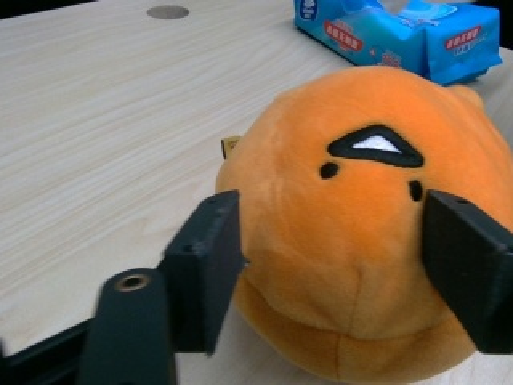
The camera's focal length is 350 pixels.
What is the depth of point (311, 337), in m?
0.097
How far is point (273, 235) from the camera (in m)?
0.093
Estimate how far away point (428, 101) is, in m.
0.106
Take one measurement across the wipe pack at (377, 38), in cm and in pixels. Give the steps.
Real size ≈ 20.2 cm
Endpoints: (306, 33), (498, 47)
Apparent size = √((498 - 306)² + (47 - 33)²) = 193 px
